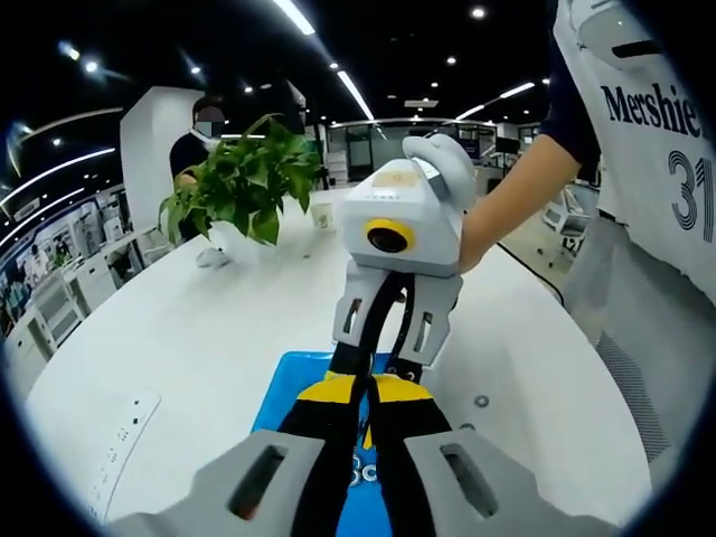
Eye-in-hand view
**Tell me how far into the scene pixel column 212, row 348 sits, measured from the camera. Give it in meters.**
Its depth is about 0.281 meters.

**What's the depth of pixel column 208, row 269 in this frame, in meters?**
The depth is 0.551 meters.

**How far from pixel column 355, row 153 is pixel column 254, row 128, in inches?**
217.6 inches

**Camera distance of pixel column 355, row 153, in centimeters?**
Somewhere near 531.9 centimeters.

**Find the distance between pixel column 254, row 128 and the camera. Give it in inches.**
Roughly 16.5 inches from the viewpoint.

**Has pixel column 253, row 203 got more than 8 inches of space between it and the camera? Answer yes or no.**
Yes.

